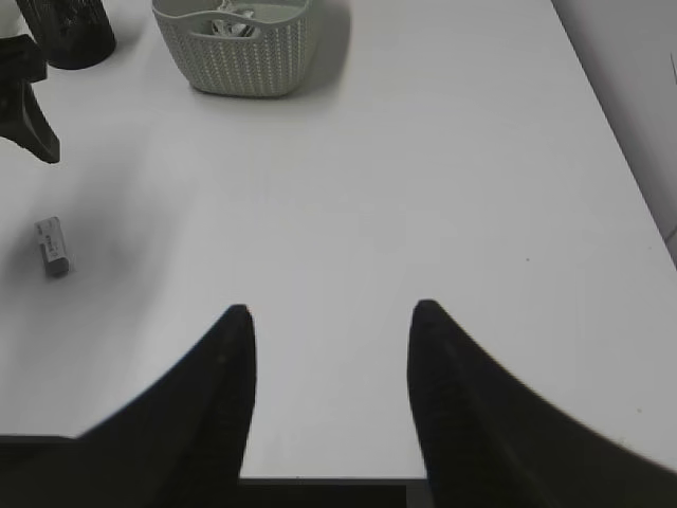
Question: State whether the basket at (264,64) appears left or right of the gripper.
(1) right (2) left
Answer: (2) left

Question: find the forward offset of the basket at (264,64) from the fingertips along the tool axis
(1) 20.2 centimeters (2) 168.8 centimeters (3) 40.9 centimeters (4) 83.1 centimeters
Answer: (3) 40.9 centimeters

Question: From what the wrist cam shows, up or down to be dead-on the basket at (264,64)?
(1) down (2) up
Answer: (2) up

Question: In the approach direction, what's the distance between the fingertips and the eraser?
(1) 53.9 centimeters (2) 198.9 centimeters (3) 28.0 centimeters (4) 103.5 centimeters
Answer: (3) 28.0 centimeters

